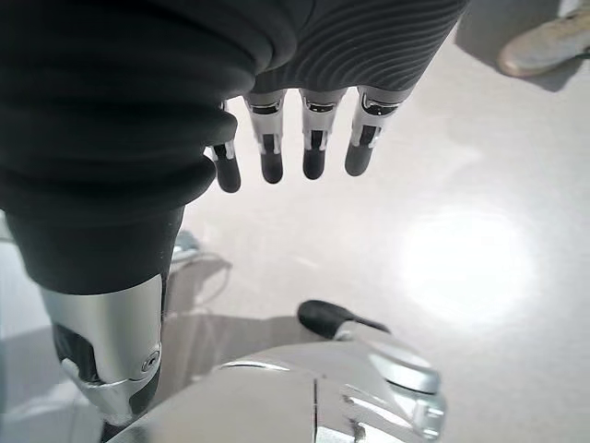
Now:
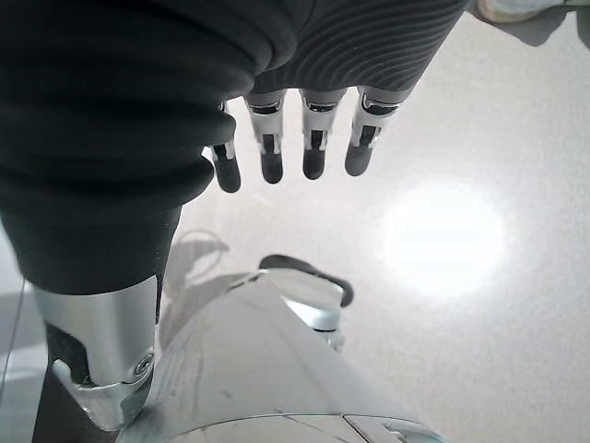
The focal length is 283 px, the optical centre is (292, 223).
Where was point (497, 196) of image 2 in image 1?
[529, 239]
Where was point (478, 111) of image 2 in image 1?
[504, 158]
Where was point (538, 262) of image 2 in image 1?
[576, 305]
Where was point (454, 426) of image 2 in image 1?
out of view
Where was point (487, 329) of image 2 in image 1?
[528, 373]
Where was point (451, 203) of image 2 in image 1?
[483, 247]
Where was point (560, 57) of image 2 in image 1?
[581, 104]
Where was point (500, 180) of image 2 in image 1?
[530, 224]
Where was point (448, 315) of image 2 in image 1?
[488, 359]
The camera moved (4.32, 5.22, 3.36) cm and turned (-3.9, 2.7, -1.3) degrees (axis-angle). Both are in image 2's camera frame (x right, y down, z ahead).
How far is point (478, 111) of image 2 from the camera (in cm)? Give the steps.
Match in image 1: (504, 158)
Lens distortion: small
Without the rotation = (504, 158) rotated by (3.9, -2.7, 1.3) degrees = (489, 145)
Disparity in y = 145 - 111 = 34 px
Pixels from centre = 145 - 223 = -78 px
Depth = (focal length * move down - pixels from centre * move ahead) / disparity = (283 * 5.22 - (-78) * 3.36) / 34 = (1477.26 - (-262.08)) / 34 = 1739.34 / 34 = 51.2 cm
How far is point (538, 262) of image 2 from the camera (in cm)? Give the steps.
Match in image 1: (576, 305)
Lens distortion: small
Without the rotation = (576, 305) rotated by (3.9, -2.7, 1.3) degrees = (544, 287)
Disparity in y = 287 - 262 = 25 px
Pixels from centre = 287 - 223 = 64 px
Depth = (focal length * move down - pixels from centre * move ahead) / disparity = (283 * 5.22 - 64 * 3.36) / 25 = (1477.26 - 215.04) / 25 = 1262.22 / 25 = 50.5 cm
